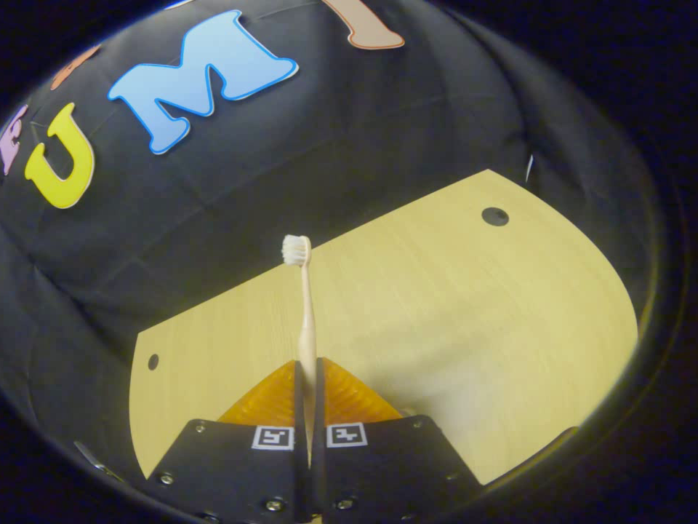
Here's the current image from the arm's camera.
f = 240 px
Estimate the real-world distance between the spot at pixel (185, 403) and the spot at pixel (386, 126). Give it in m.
Around 0.778 m, point to point.
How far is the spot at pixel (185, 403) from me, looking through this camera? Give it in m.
Depth: 0.290 m.
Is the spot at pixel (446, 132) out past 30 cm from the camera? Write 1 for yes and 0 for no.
1
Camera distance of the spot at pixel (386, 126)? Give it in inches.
Maybe 16.7 in.
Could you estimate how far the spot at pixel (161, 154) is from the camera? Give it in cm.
The camera is 30.6 cm from the spot at pixel (161, 154).
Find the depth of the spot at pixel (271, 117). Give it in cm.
Estimated at 34.3 cm.
